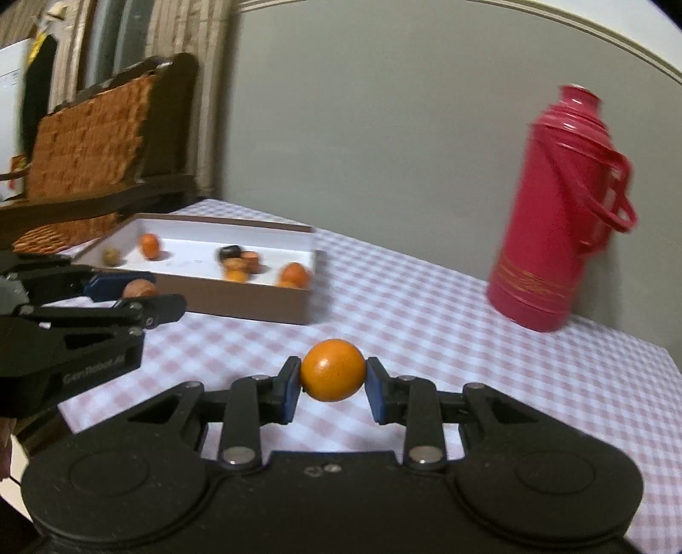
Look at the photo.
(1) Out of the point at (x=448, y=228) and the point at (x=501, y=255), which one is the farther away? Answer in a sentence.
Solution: For the point at (x=448, y=228) versus the point at (x=501, y=255), the deeper object is the point at (x=448, y=228).
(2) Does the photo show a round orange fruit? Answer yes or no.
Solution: Yes
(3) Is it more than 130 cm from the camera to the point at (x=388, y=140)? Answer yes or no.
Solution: No
